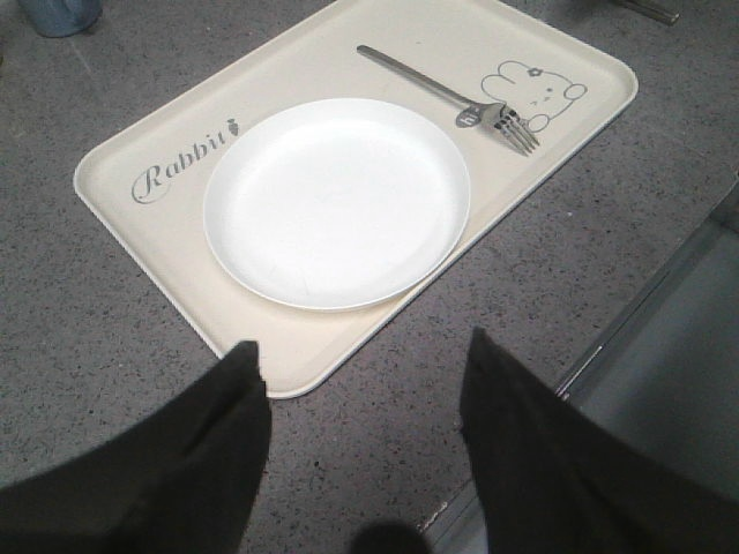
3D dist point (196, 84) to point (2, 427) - 11.9in
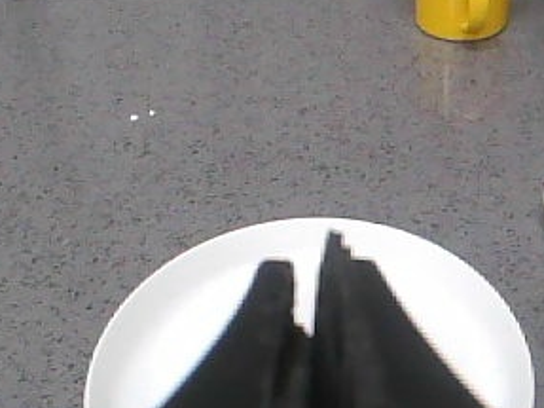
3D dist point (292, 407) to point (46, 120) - 21.1in
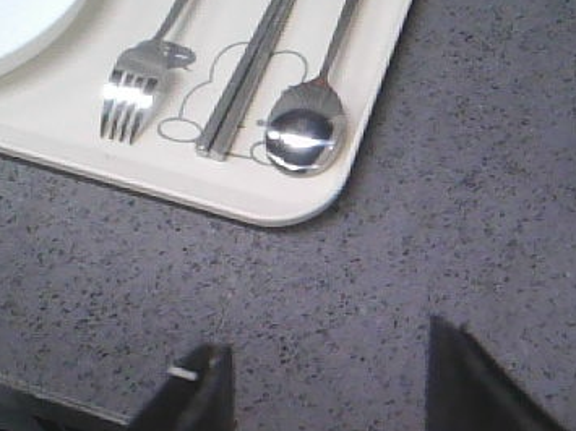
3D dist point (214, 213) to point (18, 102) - 4.7in
